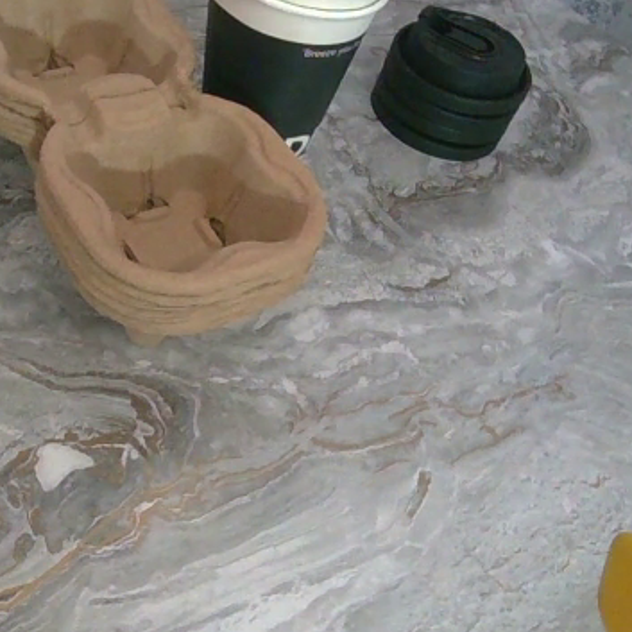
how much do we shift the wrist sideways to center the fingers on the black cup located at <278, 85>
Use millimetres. Estimate: 13 millimetres to the right.
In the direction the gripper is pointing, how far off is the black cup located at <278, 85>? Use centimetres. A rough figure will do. 28 centimetres in the pointing direction.
